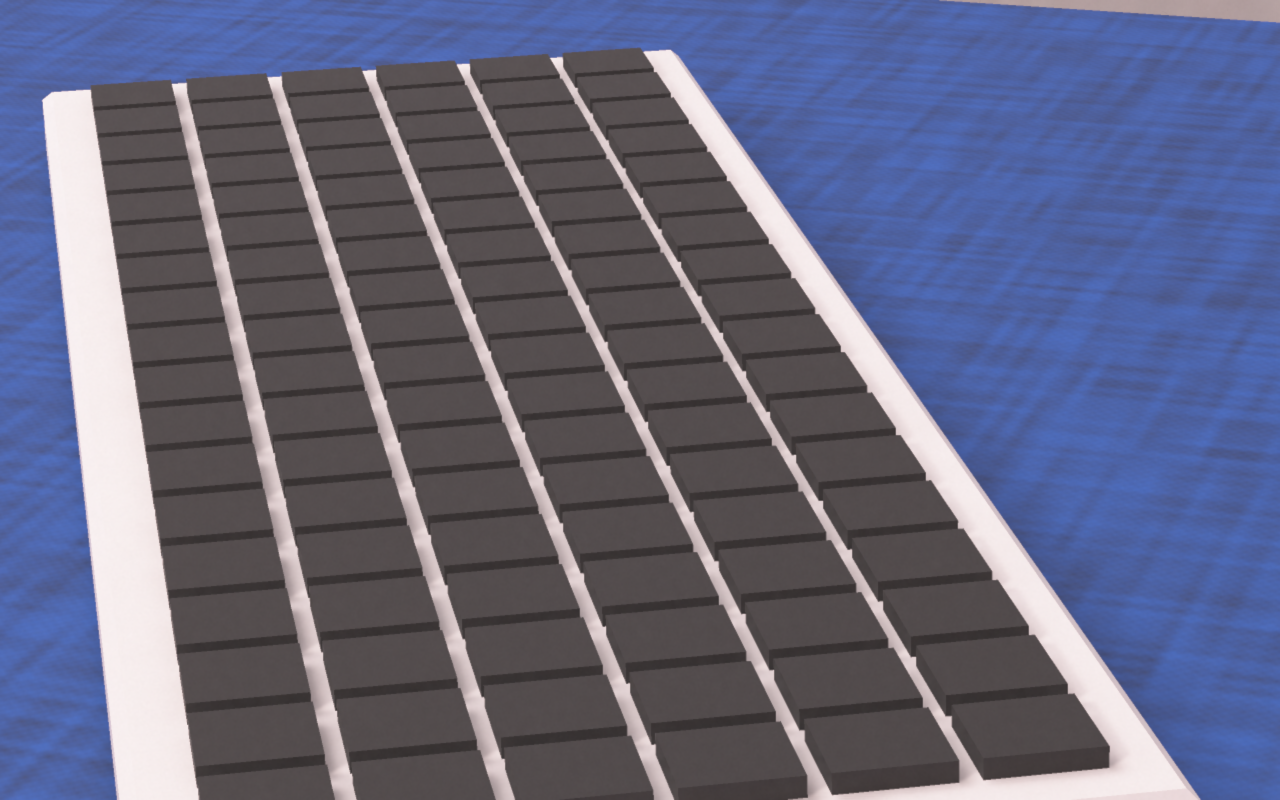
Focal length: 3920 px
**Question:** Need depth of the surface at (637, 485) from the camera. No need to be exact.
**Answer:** Estimated at 57 centimetres.

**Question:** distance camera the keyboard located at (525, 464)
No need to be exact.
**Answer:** Depth: 59 centimetres.

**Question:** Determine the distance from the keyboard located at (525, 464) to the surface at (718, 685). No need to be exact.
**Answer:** About 9 centimetres apart.

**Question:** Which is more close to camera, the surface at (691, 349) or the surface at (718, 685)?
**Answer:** Should be the surface at (718, 685).

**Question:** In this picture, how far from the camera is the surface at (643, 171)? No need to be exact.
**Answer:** Its depth is about 72 centimetres.

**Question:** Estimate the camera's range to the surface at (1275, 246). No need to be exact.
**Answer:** It's about 72 centimetres away.

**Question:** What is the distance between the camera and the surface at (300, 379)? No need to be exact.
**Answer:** Approximately 61 centimetres.

